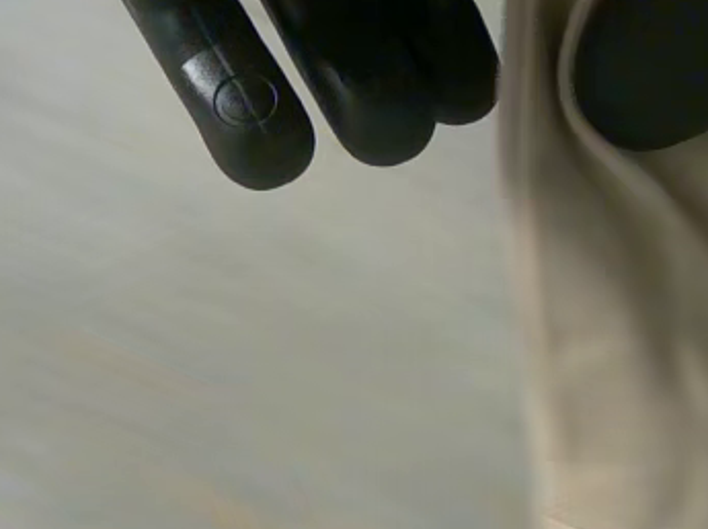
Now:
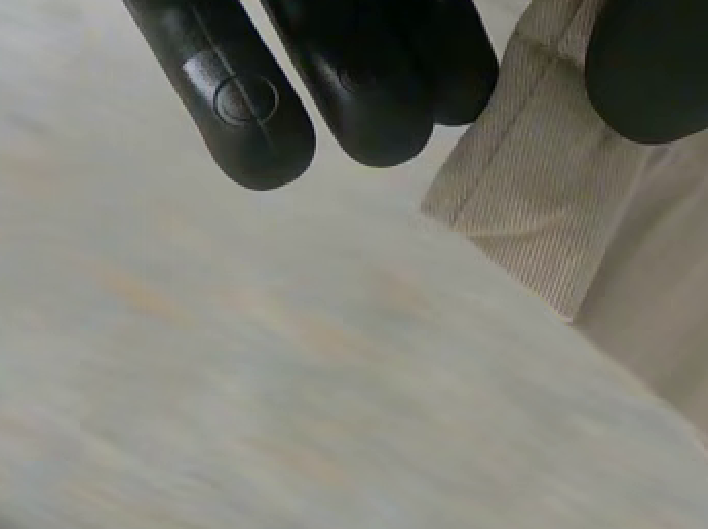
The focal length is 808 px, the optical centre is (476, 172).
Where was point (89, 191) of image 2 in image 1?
[170, 392]
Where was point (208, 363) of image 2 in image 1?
out of view
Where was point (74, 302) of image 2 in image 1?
[150, 522]
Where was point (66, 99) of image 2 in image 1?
[148, 286]
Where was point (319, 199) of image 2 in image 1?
[428, 404]
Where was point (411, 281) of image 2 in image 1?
[538, 504]
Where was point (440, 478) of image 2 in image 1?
out of view
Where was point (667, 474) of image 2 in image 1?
out of view
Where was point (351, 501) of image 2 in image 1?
out of view
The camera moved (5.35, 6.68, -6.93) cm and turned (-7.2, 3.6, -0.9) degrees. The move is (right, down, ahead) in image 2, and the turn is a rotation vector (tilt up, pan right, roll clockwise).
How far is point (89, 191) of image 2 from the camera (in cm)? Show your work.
In image 1: (170, 392)
Lens distortion: small
Corrected for the turn = (170, 392) rotated by (7.2, -3.6, 0.9) degrees = (117, 285)
Disparity in y = 285 − 191 = 94 px
Pixels from centre = 285 − 172 = 113 px
Depth = (focal length × move down − pixels from centre × move ahead) / disparity = (808 × 6.68 − 113 × (-6.93)) / 94 = (5397.44 − (-783.09)) / 94 = 6180.53 / 94 = 65.8 cm
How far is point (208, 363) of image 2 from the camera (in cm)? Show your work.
In image 1: out of view, so can't triangulate
Estimated depth ≈ 62.7 cm
